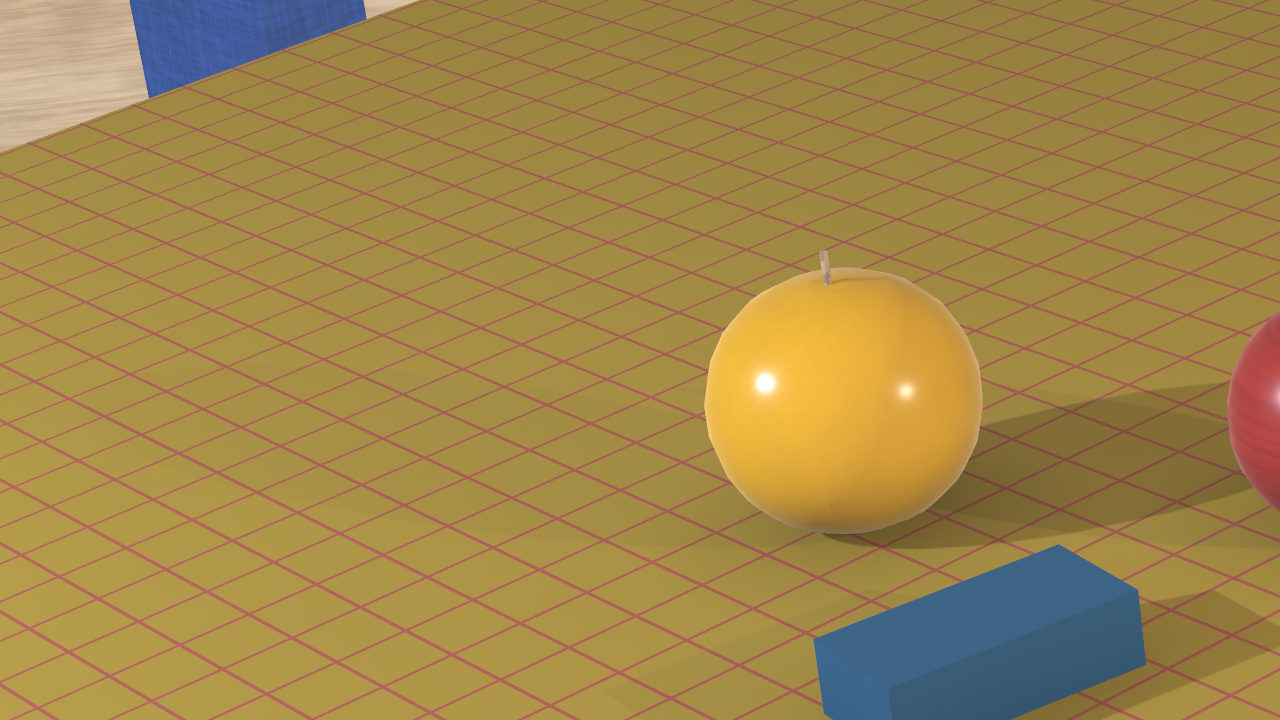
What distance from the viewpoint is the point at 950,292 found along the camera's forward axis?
1.444 m

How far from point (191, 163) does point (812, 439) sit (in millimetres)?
502

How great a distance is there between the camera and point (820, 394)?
123.8cm

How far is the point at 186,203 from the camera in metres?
1.634

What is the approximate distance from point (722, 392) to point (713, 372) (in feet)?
0.038

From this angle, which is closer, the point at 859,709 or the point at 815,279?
the point at 859,709

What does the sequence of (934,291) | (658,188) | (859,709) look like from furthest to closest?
(658,188)
(934,291)
(859,709)

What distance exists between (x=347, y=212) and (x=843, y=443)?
0.407 m

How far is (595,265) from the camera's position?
1.514 metres

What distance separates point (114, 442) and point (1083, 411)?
0.331 metres

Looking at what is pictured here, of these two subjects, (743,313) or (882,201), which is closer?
(743,313)

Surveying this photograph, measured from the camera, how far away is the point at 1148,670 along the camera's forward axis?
3.859ft

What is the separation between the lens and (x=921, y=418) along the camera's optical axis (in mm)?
1243

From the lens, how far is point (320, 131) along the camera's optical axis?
66.47 inches

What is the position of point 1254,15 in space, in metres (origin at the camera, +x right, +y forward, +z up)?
(0.241, 1.657, 0.135)

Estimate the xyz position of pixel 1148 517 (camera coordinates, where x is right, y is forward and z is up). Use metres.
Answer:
(0.152, 1.264, -0.047)

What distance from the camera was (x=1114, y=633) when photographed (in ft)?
3.840
